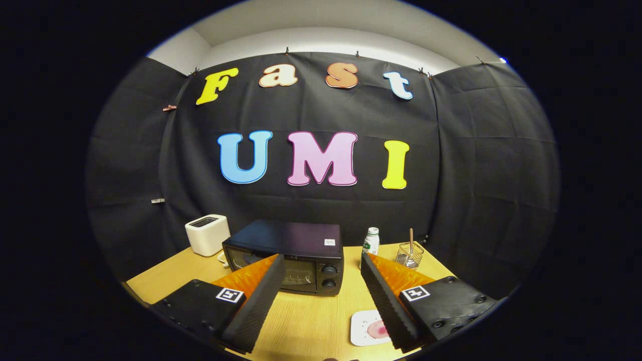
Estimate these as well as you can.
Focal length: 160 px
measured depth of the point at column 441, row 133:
34.0 in
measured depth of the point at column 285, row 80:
30.9 in
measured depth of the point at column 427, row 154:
34.8 in
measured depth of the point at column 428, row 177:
35.4 in
